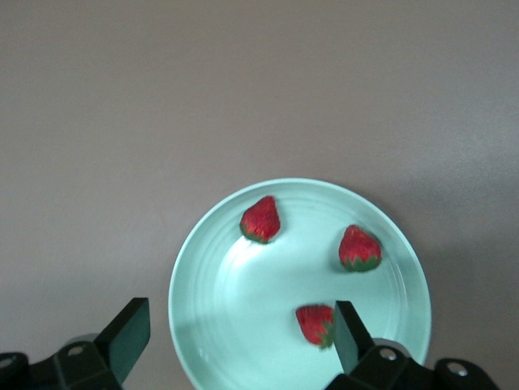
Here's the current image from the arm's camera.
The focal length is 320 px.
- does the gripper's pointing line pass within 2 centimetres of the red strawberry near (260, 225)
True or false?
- false
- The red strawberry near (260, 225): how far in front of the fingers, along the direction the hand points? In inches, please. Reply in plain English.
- Along the tool axis, the red strawberry near (260, 225) sits beyond the tool tip by 3 inches.
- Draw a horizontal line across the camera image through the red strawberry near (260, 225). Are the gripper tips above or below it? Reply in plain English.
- In the camera image, the gripper tips are below the red strawberry near (260, 225).
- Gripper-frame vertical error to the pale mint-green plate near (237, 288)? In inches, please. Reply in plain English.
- In the tool frame, the vertical correction needed to align with the pale mint-green plate near (237, 288) is 1 inch down.
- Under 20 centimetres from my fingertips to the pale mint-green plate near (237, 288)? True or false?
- true
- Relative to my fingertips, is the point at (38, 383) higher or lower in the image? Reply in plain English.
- In the image, the point at (38, 383) appears lower than the fingertips.
